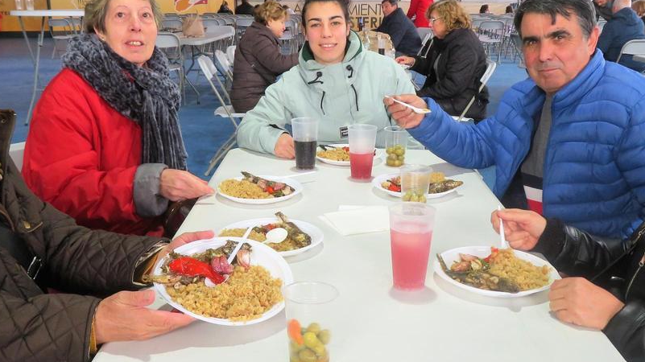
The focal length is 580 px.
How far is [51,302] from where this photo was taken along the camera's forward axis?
109 cm

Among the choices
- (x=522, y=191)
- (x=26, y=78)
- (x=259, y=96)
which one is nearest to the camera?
(x=522, y=191)

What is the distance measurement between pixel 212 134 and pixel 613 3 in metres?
6.28

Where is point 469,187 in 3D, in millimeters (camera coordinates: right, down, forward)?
(512, 24, 2018)

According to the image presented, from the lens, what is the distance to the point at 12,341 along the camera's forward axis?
1.04m

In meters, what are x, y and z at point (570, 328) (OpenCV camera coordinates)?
(0.47, 0.28, 1.10)

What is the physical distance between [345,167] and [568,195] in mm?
806

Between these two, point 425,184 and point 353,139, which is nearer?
point 425,184

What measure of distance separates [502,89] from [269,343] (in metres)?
8.71

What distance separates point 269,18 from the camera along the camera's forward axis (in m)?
5.48

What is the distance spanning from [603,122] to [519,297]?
1.00m

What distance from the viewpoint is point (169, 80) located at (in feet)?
8.26

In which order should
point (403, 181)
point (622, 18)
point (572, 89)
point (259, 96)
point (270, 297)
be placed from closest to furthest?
1. point (270, 297)
2. point (403, 181)
3. point (572, 89)
4. point (259, 96)
5. point (622, 18)

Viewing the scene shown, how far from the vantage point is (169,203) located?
215cm

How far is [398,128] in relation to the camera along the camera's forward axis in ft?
7.38

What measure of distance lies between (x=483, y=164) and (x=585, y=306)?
49.1 inches

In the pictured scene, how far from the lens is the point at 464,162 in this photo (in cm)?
227

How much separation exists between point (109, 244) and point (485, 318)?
3.30ft

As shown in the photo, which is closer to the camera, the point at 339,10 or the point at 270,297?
the point at 270,297

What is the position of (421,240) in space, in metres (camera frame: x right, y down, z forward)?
(0.21, 0.13, 1.21)

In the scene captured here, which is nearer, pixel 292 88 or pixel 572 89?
pixel 572 89

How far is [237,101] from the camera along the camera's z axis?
16.2ft

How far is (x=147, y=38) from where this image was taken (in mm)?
2372
